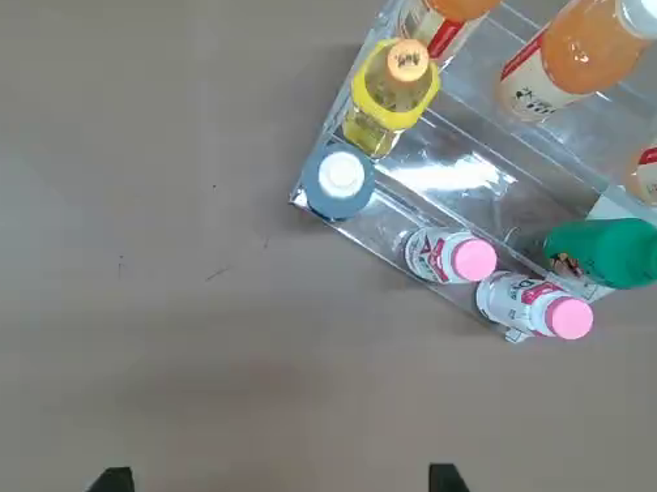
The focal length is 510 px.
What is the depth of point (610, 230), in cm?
45.1
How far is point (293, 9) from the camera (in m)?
0.62
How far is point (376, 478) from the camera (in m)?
0.70
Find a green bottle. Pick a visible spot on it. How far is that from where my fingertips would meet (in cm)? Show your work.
Where the fingertips would meet: pixel (286, 468), depth: about 15.6 cm
Green bottle: pixel (631, 253), depth: about 42.6 cm
Ahead = object depth - fingertip depth = 42.6 - 15.6 = 27.0 cm
Right of the fingertips: about 27.8 cm
Down from the fingertips: about -8.7 cm
Straight-line distance = sqrt(ahead^2 + right^2 + down^2) = sqrt(27.0^2 + 27.8^2 + (-8.7)^2) = 39.7 cm
